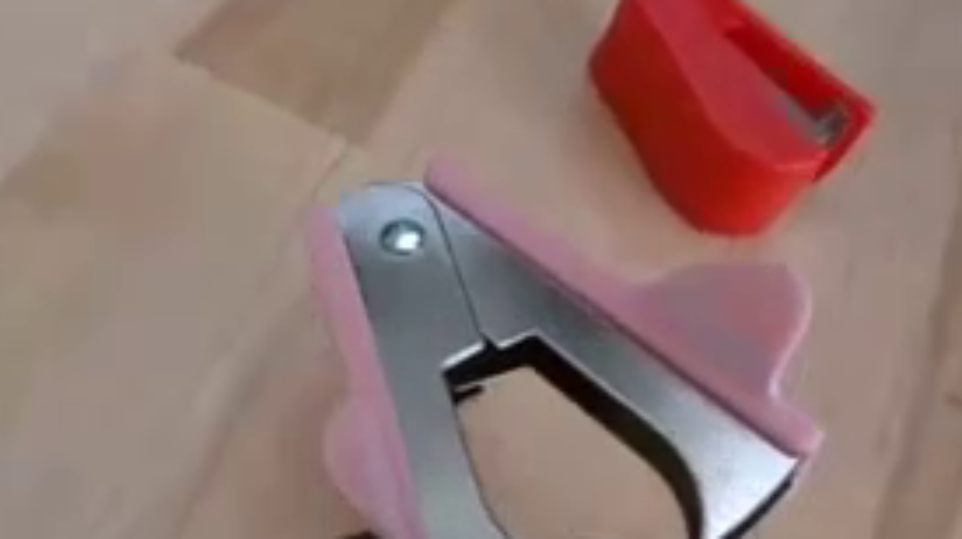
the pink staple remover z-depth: 11 centimetres.
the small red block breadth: 4 centimetres.
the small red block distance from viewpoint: 15 centimetres.
